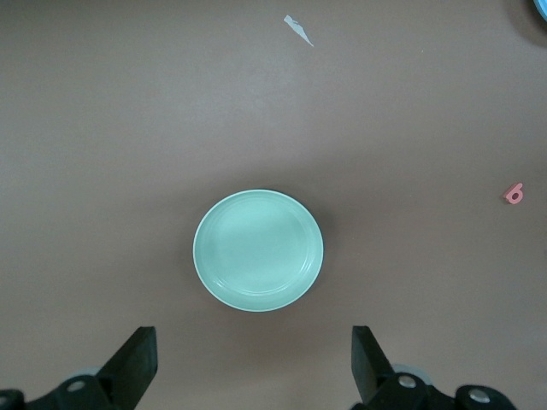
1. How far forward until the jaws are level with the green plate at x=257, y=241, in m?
around 0.357 meters
